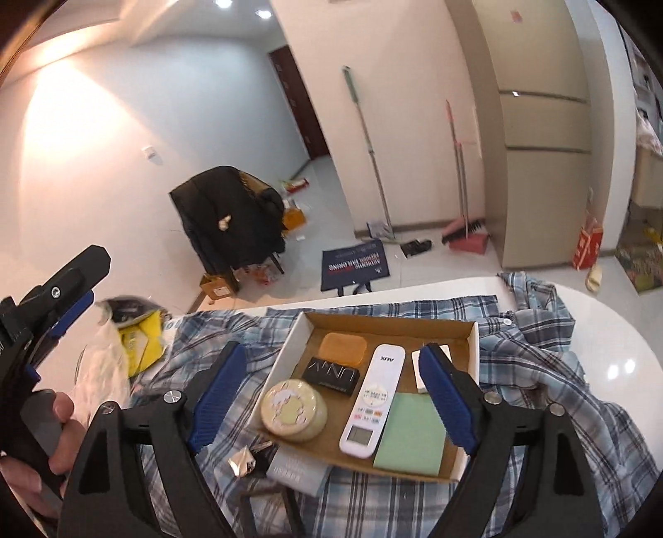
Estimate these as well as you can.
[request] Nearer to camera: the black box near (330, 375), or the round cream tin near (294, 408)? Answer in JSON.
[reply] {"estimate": "round cream tin"}
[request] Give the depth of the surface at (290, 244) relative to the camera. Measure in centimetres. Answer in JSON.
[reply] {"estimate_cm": 213.3}
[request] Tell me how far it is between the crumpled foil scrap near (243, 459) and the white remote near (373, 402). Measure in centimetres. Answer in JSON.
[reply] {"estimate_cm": 16.6}
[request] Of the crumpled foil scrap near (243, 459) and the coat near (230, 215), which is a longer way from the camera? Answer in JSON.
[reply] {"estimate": "coat"}
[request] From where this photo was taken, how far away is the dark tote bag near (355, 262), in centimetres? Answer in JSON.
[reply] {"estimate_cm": 166.7}
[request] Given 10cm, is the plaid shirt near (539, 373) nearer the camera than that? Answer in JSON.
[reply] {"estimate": false}
